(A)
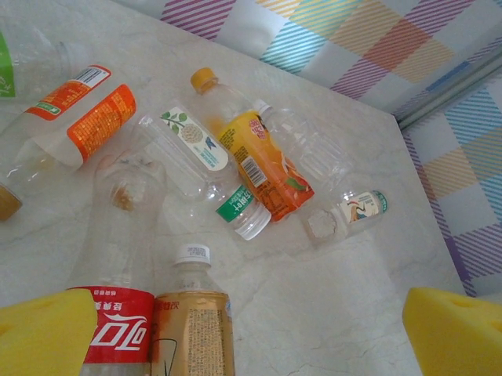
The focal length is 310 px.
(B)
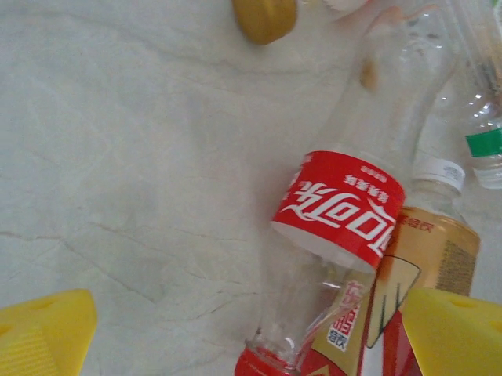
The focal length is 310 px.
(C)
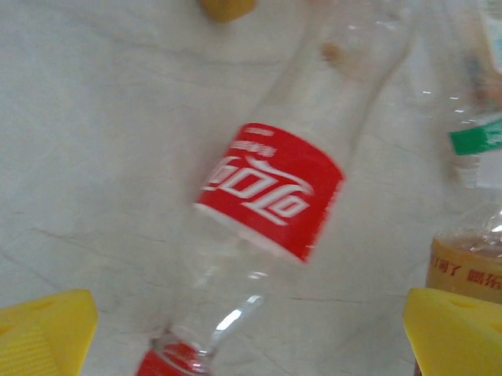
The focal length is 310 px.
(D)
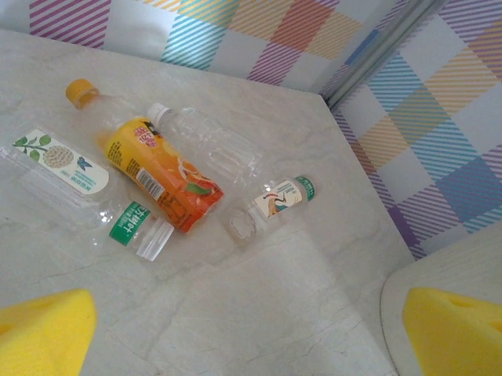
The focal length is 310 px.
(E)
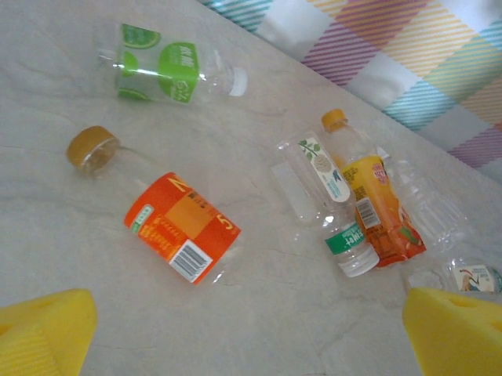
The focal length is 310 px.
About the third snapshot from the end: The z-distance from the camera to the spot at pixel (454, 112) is 21.7 cm.
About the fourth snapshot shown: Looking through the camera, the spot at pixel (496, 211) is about 51.2 cm away.
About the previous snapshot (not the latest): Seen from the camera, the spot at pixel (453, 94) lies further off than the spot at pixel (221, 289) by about 22.0 cm.
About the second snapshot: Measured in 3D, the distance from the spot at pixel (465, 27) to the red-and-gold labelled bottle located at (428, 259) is 16.2 cm.
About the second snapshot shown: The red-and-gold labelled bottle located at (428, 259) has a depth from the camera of 16.6 cm.
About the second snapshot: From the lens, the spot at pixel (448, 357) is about 7.5 cm away.
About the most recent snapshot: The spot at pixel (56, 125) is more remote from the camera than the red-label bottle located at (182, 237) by 4.9 cm.
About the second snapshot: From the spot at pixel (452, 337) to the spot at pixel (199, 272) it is 13.2 cm.
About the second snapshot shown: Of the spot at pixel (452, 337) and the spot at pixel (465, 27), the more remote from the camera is the spot at pixel (465, 27).
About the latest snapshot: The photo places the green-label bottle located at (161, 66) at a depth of 28.9 cm.
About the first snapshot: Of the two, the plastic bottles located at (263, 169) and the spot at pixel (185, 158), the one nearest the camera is the spot at pixel (185, 158).
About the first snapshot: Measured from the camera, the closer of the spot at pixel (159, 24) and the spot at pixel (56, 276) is the spot at pixel (56, 276).
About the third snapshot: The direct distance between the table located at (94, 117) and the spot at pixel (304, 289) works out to 16.0 cm.
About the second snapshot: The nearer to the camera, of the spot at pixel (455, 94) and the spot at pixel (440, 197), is the spot at pixel (440, 197).
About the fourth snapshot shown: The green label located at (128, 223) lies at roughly 27.5 cm from the camera.
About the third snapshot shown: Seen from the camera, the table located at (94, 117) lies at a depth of 15.6 cm.
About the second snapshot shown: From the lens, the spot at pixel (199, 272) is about 18.0 cm away.
